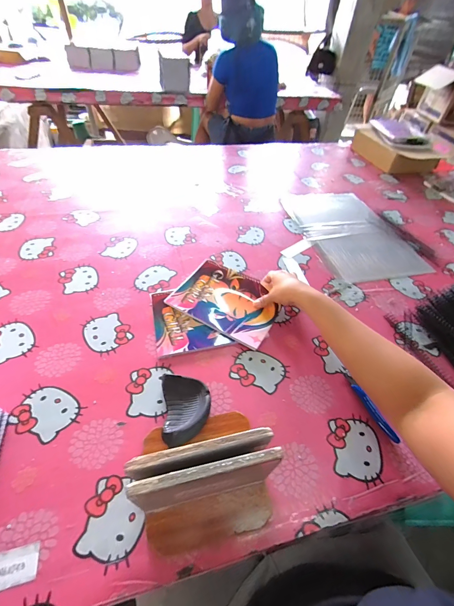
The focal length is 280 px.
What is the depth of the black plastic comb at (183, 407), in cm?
40.0
